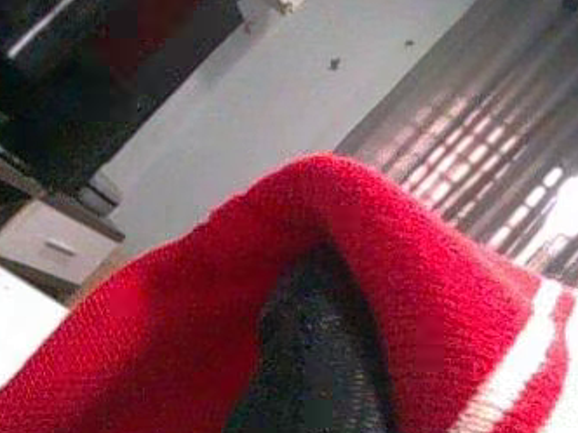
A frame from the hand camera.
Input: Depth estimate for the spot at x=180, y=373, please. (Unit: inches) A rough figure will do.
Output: 4 inches
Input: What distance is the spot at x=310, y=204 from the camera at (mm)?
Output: 82 millimetres
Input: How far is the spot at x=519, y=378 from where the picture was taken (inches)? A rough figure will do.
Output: 2 inches
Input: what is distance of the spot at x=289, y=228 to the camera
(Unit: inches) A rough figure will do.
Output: 3 inches
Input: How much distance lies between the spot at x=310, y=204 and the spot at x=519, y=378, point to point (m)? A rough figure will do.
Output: 0.03 metres
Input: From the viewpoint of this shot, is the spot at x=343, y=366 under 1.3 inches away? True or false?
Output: false
